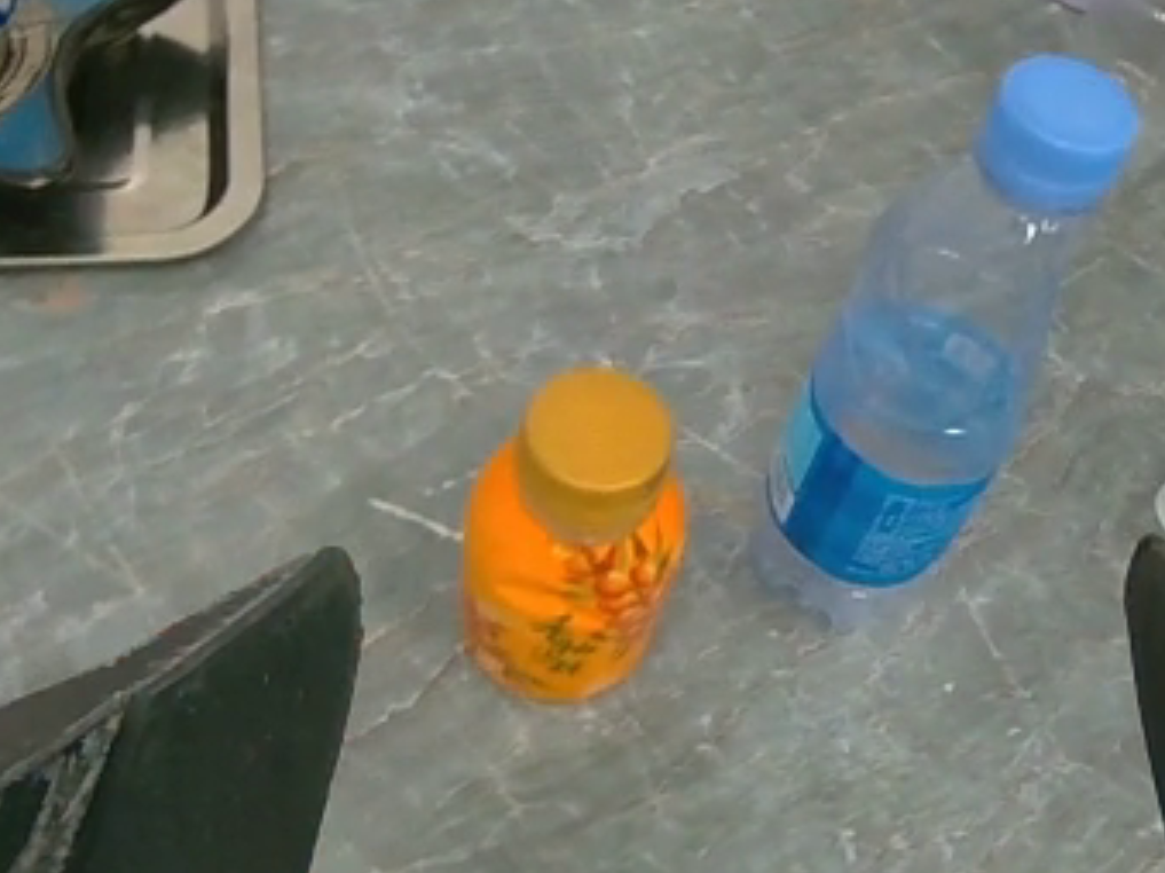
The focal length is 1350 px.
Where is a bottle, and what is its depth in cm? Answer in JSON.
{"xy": [902, 427], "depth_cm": 35.7}
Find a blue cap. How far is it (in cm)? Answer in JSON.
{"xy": [1056, 142], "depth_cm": 29.0}
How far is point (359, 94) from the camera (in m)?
0.55
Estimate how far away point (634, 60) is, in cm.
59.5
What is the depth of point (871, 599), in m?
0.44
